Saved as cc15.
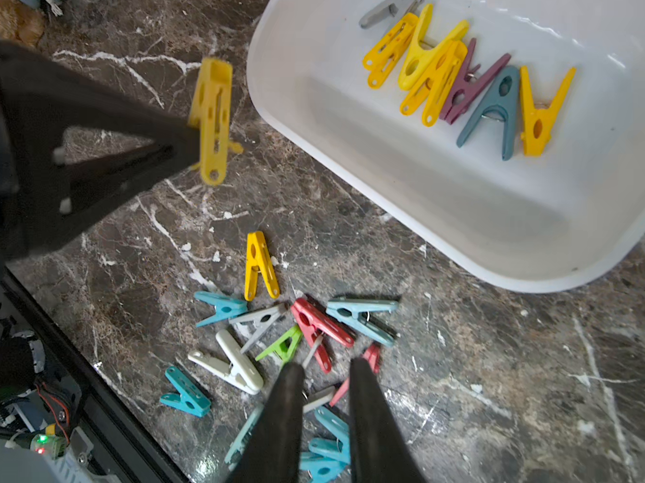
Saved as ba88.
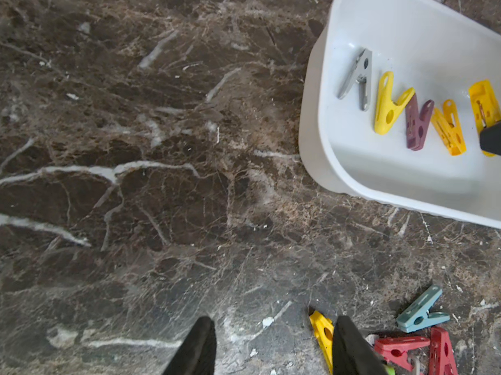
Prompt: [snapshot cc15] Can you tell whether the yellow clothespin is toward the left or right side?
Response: Left

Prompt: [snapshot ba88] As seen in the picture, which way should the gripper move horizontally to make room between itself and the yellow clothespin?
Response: Left

